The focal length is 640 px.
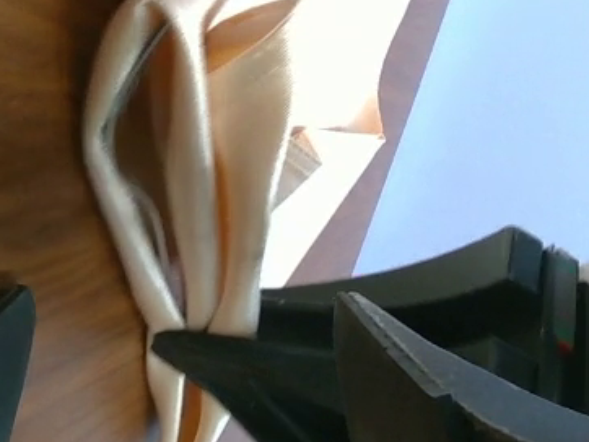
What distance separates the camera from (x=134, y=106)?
148 mm

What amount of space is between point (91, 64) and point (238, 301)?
7.7 centimetres

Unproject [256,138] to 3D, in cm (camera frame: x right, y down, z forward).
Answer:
(-0.9, -1.9, 14.8)

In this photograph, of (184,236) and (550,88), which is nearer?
(184,236)

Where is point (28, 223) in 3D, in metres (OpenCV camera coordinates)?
(-0.061, 0.001, 0.140)

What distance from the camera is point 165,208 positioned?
166 mm

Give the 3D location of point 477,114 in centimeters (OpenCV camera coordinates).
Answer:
(20.6, -12.2, 74.9)

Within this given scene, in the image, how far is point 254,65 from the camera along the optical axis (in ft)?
0.46

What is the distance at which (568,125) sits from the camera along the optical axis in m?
0.73

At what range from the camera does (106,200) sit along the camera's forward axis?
6.23 inches

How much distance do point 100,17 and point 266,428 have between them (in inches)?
5.40

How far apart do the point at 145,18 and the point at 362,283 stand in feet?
0.37

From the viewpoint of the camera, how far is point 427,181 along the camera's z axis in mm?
766

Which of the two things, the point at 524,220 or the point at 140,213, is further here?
the point at 524,220

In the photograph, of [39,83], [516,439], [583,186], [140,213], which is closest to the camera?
[516,439]

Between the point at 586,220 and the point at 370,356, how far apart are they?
0.68 metres

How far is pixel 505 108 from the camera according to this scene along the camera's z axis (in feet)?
2.43

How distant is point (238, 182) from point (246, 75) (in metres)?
0.03

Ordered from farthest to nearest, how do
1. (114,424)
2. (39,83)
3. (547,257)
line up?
1. (114,424)
2. (547,257)
3. (39,83)

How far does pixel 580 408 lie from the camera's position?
174mm

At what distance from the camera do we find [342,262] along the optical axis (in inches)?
25.21

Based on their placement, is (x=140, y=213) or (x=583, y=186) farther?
(x=583, y=186)

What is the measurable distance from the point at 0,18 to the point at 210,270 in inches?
3.44
